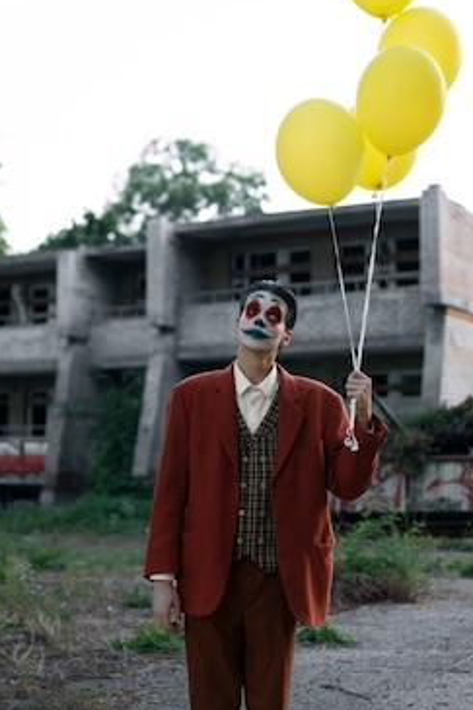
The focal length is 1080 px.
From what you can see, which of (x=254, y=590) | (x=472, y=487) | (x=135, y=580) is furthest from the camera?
(x=472, y=487)

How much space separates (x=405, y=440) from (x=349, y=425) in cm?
1191

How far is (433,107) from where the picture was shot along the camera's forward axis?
4537mm

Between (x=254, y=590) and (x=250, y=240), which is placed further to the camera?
(x=250, y=240)

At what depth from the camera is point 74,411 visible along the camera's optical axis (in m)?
25.4

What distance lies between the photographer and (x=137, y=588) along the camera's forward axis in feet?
35.3

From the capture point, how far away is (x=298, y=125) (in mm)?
4689

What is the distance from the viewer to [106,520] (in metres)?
21.3

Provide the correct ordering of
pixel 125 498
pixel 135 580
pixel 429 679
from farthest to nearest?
pixel 125 498 → pixel 135 580 → pixel 429 679

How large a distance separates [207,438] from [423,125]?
180cm

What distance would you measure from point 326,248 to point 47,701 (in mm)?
19321

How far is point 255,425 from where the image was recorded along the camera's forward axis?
12.0 feet

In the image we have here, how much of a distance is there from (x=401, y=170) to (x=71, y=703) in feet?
10.9

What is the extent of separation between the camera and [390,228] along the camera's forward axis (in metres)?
23.7

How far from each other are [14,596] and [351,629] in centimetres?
297

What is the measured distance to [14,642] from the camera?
797cm

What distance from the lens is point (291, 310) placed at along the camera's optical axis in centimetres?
380

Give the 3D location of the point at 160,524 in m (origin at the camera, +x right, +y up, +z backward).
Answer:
(-0.25, -0.56, -3.61)

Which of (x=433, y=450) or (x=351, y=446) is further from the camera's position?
(x=433, y=450)

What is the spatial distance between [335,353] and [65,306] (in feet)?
23.5

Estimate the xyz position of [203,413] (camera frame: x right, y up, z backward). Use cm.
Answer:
(-11, -20, -368)

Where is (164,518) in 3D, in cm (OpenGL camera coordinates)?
(-24, -54, -362)

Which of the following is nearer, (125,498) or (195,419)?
(195,419)
